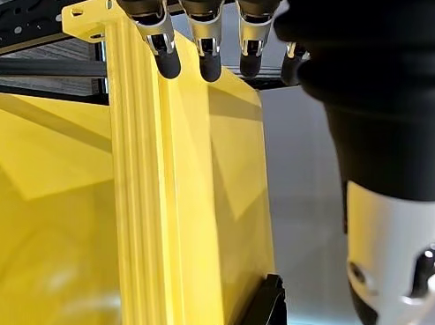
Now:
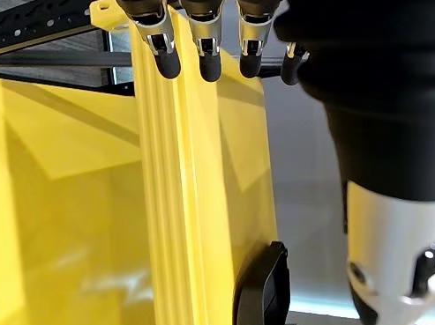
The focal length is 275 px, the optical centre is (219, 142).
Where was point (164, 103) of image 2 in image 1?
[142, 128]
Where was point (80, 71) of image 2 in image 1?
[69, 79]
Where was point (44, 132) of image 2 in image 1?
[21, 147]
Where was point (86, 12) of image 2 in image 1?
[58, 18]
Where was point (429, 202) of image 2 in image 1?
on the gripper
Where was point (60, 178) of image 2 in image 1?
[37, 197]
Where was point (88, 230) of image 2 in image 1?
[68, 253]
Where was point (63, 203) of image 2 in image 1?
[39, 224]
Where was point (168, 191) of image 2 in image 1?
[145, 234]
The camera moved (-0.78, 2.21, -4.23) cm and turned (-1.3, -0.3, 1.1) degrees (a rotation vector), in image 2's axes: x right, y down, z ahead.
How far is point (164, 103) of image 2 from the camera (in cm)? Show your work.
In image 1: (142, 128)
Lens distortion: small
Corrected for the turn = (142, 128) rotated by (1.3, 0.3, -1.1) degrees = (143, 123)
Parallax in x = 143 - 164 = -21 px
Pixels from centre = 143 - 219 = -76 px
Depth = (focal length * move right - pixels from centre * move ahead) / parallax = (275 * (-0.78) - (-76) * (-4.23)) / (-21) = (-214.5 - 321.48) / (-21) = -535.98 / (-21) = 25.5 cm
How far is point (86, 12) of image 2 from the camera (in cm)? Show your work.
In image 1: (58, 18)
Lens distortion: small
Corrected for the turn = (58, 18) rotated by (1.3, 0.3, -1.1) degrees = (56, 14)
Parallax in x = 56 - 86 = -30 px
Pixels from centre = 56 - 219 = -163 px
Depth = (focal length * move right - pixels from centre * move ahead) / parallax = (275 * (-0.78) - (-163) * (-4.23)) / (-30) = (-214.5 - 689.49) / (-30) = -903.99 / (-30) = 30.1 cm
